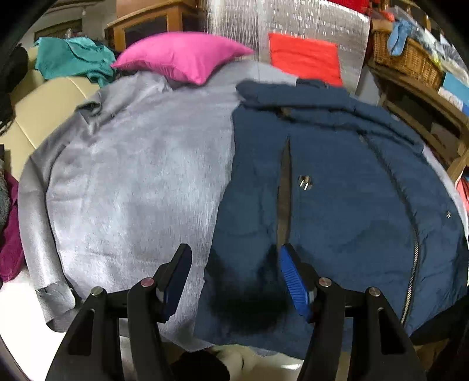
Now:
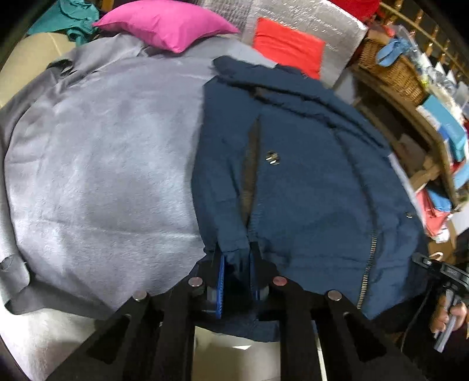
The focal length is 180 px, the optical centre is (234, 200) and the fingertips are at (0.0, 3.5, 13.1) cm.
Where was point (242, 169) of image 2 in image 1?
[276, 197]
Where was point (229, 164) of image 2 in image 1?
[263, 193]
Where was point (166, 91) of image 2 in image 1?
[195, 124]
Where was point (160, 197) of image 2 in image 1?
[201, 229]
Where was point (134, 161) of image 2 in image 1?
[173, 197]
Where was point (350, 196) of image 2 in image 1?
[388, 205]
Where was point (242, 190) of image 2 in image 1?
[277, 219]
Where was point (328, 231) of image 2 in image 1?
[368, 246]
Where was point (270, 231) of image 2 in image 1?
[308, 255]
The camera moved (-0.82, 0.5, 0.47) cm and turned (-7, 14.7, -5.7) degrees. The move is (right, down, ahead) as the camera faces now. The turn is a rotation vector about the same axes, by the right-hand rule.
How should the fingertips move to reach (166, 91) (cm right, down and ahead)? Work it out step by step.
In image 1: (195, 124)
Lens distortion: too large to triangulate
Depth by eye ≈ 22.1 cm
Right of the camera ≈ -10.3 cm
Down from the camera ≈ -16.6 cm
From the fingertips = (right, down, depth) − fingertips = (-10.3, -16.6, 22.1) − (0.0, 3.5, 13.1) = (-10.3, -20.1, 9.0) cm
Between the fingers? no
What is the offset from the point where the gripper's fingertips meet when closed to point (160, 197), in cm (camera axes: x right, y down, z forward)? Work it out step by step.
In image 1: (201, 229)
Lens distortion: too large to triangulate
Depth by eye ≈ 13.6 cm
Right of the camera ≈ -6.0 cm
Down from the camera ≈ -0.3 cm
From the fingertips = (right, down, depth) − fingertips = (-6.0, -0.3, 13.6) − (0.0, 3.5, 13.1) = (-6.0, -3.8, 0.5) cm
Between the fingers? no
